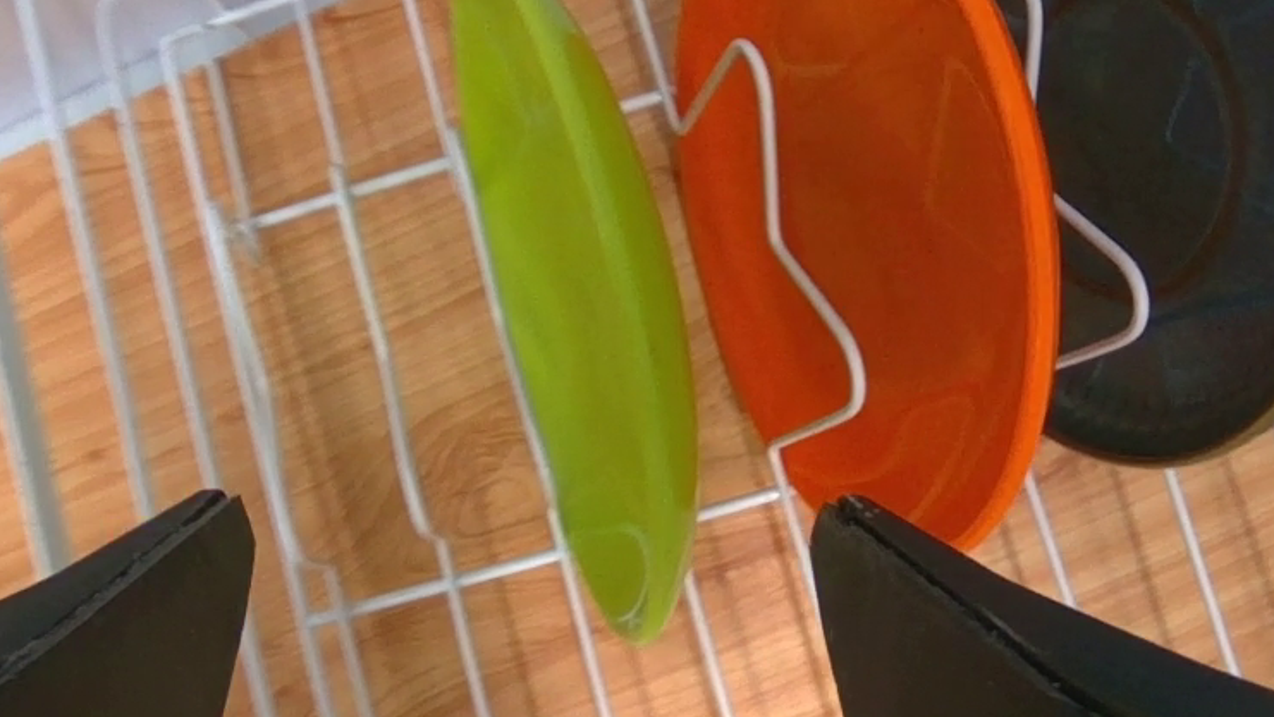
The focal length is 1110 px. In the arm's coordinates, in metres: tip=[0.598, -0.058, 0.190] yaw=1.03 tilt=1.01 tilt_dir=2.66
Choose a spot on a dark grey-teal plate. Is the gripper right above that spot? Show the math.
Dark grey-teal plate: pixel (1221, 136)
Going straight down, the gripper lands at: (583, 521)
Gap right in the picture: about 0.125 m
Gap up in the picture: about 0.069 m
Picture right, in the arm's axes = (cos(yaw), sin(yaw)) = (cos(1.03), sin(1.03)) = (0.515, 0.857)
Picture up, in the arm's axes = (-sin(yaw), cos(yaw)) = (-0.857, 0.515)
Move = gap right * picture right + gap up * picture up = 0.125 * (0.515, 0.857) + 0.069 * (-0.857, 0.515) = (0.005, 0.143) m
Target = tip + move = (0.598, -0.058) + (0.005, 0.143) = (0.603, 0.085) m
Length of the move = sqrt(0.005^2 + 0.143^2) = 0.143 m
Lined up (within 0.02 m)? 0.143 >= 0.02, so no
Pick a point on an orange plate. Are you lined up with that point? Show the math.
Orange plate: pixel (886, 162)
Going straight down, the gripper lands at: (583, 521)
Gap right in the picture: about 0.064 m
Gap up in the picture: about 0.068 m
Picture right, in the arm's axes = (cos(yaw), sin(yaw)) = (cos(1.03), sin(1.03)) = (0.515, 0.857)
Picture up, in the arm's axes = (-sin(yaw), cos(yaw)) = (-0.857, 0.515)
Move = gap right * picture right + gap up * picture up = 0.064 * (0.515, 0.857) + 0.068 * (-0.857, 0.515) = (-0.025, 0.090) m
Target = tip + move = (0.598, -0.058) + (-0.025, 0.090) = (0.573, 0.032) m
Length of the move = sqrt((-0.025)^2 + 0.090^2) = 0.093 m
Lined up (within 0.02 m)? 0.093 >= 0.02, so no
